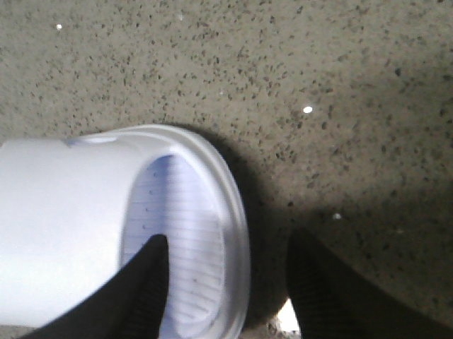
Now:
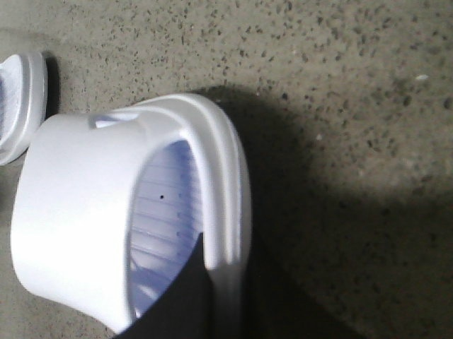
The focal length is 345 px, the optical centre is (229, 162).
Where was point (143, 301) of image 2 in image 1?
hidden
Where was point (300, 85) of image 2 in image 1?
[227, 116]
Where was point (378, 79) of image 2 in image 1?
[280, 111]
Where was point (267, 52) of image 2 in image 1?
[200, 92]
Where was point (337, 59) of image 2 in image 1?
[253, 98]
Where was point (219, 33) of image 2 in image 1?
[159, 77]
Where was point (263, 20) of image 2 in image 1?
[197, 69]
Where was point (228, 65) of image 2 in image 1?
[168, 102]
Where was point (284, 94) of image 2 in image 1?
[215, 124]
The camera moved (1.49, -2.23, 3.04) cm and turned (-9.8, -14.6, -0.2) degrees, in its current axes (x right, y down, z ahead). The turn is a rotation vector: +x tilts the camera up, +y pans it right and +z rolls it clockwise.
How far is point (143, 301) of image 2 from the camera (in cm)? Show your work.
In image 1: hidden, so can't triangulate
Depth ≈ 14.7 cm
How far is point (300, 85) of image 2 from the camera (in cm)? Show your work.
In image 1: (227, 116)
Lens distortion: small
Without the rotation = (227, 116) rotated by (9.8, 14.6, 0.2) degrees = (319, 51)
Disparity in y = 51 - 85 = -34 px
Pixels from centre = 51 - 162 = -111 px
Depth = (focal length × move down - pixels from centre × move ahead) / disparity = (345 × (-2.23) - (-111) × 3.04) / (-34) = (-769.35 - (-337.44)) / (-34) = -431.91 / (-34) = 12.7 cm
